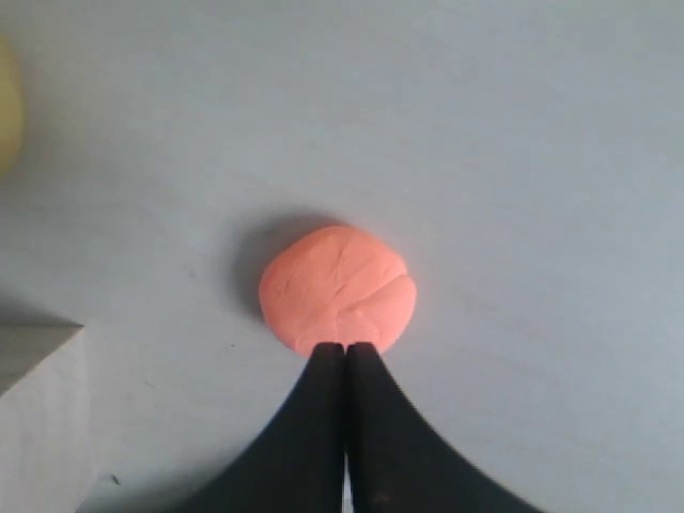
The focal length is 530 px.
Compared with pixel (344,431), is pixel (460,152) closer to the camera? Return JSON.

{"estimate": false}

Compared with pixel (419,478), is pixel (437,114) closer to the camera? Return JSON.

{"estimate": false}

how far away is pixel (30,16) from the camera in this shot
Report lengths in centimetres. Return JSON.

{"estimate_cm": 16.8}

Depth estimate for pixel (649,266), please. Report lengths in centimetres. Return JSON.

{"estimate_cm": 18.1}

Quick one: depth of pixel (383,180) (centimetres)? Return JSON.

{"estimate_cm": 17.7}

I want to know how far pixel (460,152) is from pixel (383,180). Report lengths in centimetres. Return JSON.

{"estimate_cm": 2.7}

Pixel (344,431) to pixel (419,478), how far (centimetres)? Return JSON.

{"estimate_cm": 3.3}

